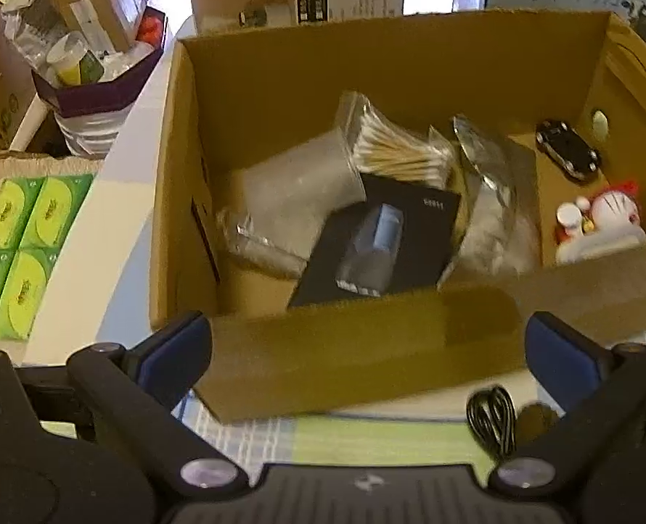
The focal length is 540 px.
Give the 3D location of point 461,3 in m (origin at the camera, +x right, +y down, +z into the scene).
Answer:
(0.137, -0.259, 0.488)

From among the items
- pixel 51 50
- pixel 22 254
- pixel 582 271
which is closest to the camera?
pixel 582 271

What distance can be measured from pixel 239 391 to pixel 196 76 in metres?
0.21

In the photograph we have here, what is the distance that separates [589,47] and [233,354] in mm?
352

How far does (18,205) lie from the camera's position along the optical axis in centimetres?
66.1

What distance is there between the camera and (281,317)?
0.21 metres

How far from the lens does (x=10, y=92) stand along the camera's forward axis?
93.7cm

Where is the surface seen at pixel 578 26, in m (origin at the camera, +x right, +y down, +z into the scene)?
(0.195, -0.176, 0.351)

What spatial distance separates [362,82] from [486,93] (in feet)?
0.34

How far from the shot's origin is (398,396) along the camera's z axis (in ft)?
1.02

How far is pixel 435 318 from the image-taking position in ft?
0.76

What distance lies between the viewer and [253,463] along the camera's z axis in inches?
11.85

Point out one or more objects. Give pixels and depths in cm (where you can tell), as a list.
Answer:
- open cardboard box [385, 357]: 25.7 cm
- clear plastic cup [298, 180]
- silvery foil bag [487, 176]: 33.1 cm
- coiled black cable [491, 415]
- red-and-white cat figurine [603, 219]: 34.0 cm
- black flat package [378, 245]: 32.7 cm

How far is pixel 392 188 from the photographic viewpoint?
35.3cm

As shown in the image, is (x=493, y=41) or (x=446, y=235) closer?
(x=446, y=235)

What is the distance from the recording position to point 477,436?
0.990ft

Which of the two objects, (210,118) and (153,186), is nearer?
(210,118)

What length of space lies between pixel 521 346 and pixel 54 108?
976 mm
